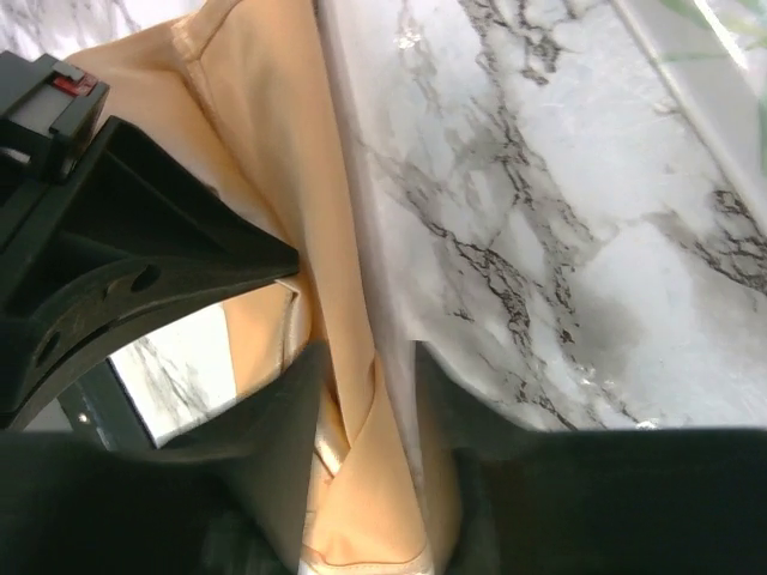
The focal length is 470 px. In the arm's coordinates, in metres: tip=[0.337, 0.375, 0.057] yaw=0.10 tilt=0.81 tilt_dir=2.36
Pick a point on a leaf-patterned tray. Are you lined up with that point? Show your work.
Leaf-patterned tray: at (707, 44)
Where the gripper would land if it went straight down: (425, 318)
Gap right in the image ≈ 0.078 m
Gap up in the image ≈ 0.084 m
Image right, in the arm's axes = (cos(yaw), sin(yaw)) = (cos(0.10), sin(0.10)) = (0.995, 0.100)
Image up, in the arm's axes = (-sin(yaw), cos(yaw)) = (-0.100, 0.995)
Move = gap right * image right + gap up * image up = 0.078 * (0.995, 0.100) + 0.084 * (-0.100, 0.995) = (0.069, 0.091) m
New position = tip + move = (0.337, 0.375) + (0.069, 0.091) = (0.406, 0.466) m
Distance to move = sqrt(0.069^2 + 0.091^2) = 0.114 m
Lined up (within 0.02 m)? 0.114 >= 0.02, so no
